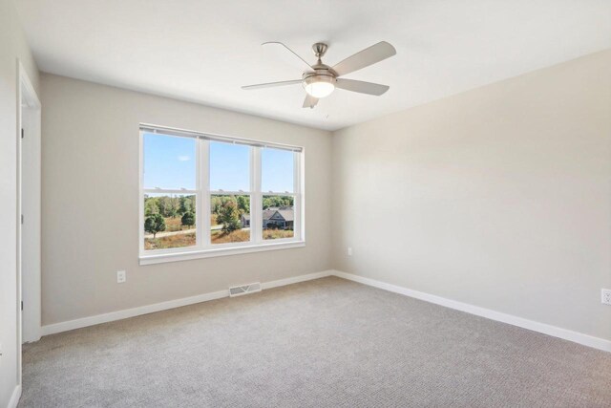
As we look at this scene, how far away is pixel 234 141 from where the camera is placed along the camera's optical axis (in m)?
4.11

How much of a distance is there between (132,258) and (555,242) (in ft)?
13.6

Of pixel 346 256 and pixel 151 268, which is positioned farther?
pixel 346 256

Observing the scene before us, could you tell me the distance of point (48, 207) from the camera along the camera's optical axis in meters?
2.83

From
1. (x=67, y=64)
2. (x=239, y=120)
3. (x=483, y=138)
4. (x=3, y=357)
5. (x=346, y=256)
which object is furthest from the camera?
(x=346, y=256)

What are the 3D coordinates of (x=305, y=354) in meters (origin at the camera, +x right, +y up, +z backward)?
(0.00, -1.20, -2.43)

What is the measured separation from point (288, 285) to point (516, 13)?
12.6 ft

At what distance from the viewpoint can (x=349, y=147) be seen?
15.7ft

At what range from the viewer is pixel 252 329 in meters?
2.92

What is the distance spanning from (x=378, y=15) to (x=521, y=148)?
199 cm

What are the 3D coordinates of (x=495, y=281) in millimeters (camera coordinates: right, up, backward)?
(1955, -798, -3146)

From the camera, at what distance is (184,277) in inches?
143

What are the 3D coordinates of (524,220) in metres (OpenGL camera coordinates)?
(2.11, -0.16, -2.94)

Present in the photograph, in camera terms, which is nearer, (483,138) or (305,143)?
(483,138)

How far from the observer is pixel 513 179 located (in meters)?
3.02

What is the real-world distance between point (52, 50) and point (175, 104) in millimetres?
1233

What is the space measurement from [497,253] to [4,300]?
3.91 meters

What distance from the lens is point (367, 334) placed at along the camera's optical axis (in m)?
2.79

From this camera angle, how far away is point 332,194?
509cm

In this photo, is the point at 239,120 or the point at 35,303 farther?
the point at 239,120

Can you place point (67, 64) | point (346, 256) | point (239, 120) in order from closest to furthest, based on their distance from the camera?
1. point (67, 64)
2. point (239, 120)
3. point (346, 256)

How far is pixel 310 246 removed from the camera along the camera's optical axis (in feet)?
15.9

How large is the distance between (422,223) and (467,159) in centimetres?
92
